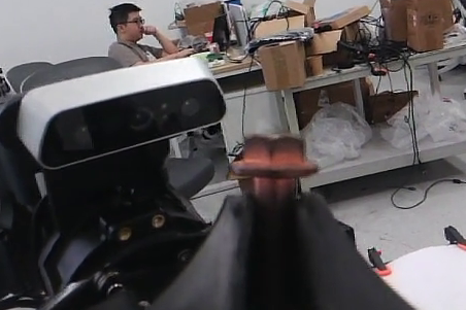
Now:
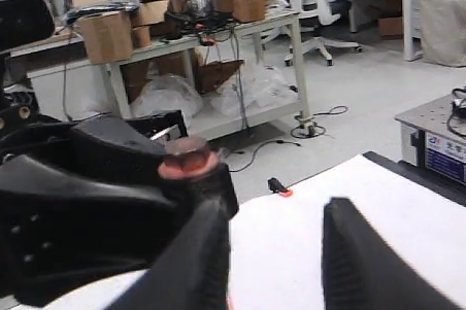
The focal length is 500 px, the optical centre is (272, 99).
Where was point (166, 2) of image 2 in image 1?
[340, 32]
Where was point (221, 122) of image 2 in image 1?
[391, 154]
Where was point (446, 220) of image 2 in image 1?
out of view
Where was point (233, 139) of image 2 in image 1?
[403, 174]
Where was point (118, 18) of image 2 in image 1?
[293, 47]
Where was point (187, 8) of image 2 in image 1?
[360, 38]
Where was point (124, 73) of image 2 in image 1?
[296, 100]
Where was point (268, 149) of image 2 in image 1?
[443, 188]
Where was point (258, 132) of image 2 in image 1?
[431, 168]
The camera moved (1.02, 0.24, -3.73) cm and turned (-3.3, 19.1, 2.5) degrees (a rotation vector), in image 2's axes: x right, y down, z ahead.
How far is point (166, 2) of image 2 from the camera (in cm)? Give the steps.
In image 1: (340, 32)
Lens distortion: small
Corrected for the turn = (340, 32) rotated by (3.3, -19.1, -2.5) degrees = (168, 2)
Shift in x = 168 - 166 = 2 px, too small to triangulate
Depth by eye: about 237.7 cm
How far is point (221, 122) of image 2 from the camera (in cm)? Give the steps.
In image 1: (391, 154)
Lens distortion: small
Corrected for the turn = (391, 154) rotated by (3.3, -19.1, -2.5) degrees = (223, 122)
Shift in x = 223 - 221 = 2 px, too small to triangulate
Depth by eye: about 263.0 cm
